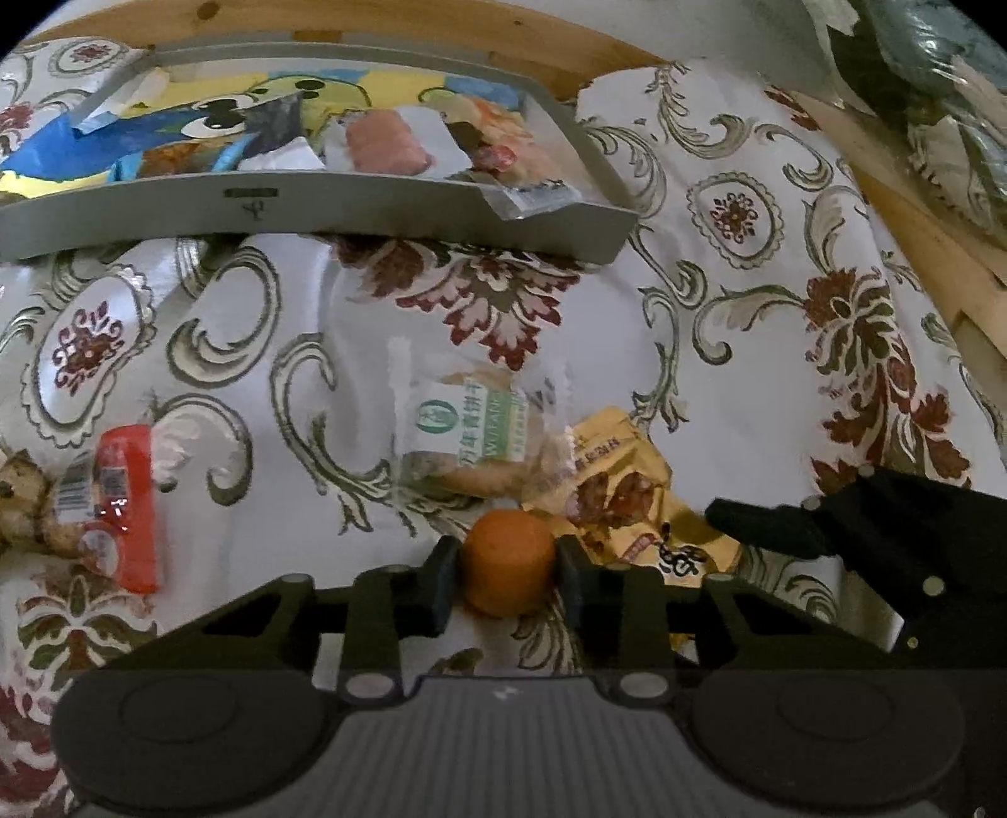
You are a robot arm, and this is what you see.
- the plastic bag located at (480, 430) real width: 7.2 centimeters.
- the patterned cloth located at (763, 330) depth (from camera): 22.9 centimeters.
